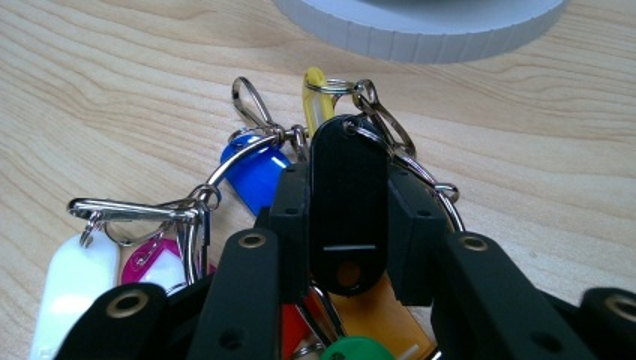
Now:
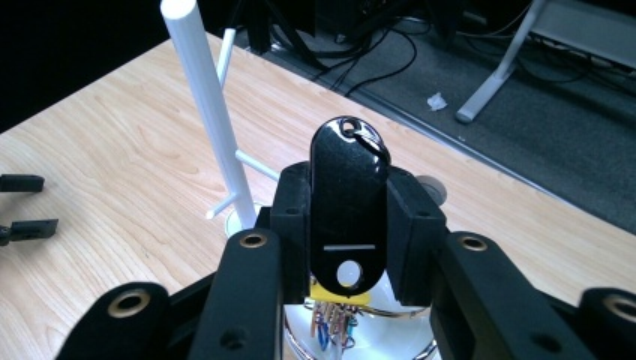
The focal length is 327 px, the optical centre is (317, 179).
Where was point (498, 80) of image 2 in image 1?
out of view
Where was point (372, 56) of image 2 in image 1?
out of view
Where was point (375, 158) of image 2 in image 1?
moved
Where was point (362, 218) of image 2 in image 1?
moved
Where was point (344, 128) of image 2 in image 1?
moved
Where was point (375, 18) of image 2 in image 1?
out of view
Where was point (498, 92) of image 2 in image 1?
out of view
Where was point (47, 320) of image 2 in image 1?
out of view
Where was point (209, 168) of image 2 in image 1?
out of view
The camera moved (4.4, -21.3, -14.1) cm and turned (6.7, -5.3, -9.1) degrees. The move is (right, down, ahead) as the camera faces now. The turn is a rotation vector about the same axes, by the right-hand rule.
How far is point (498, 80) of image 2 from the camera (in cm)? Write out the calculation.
Match in image 1: out of view, so can't triangulate
Depth by eye ≈ 140.7 cm
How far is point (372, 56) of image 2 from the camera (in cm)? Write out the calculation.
Match in image 1: out of view, so can't triangulate
Depth by eye ≈ 158.6 cm
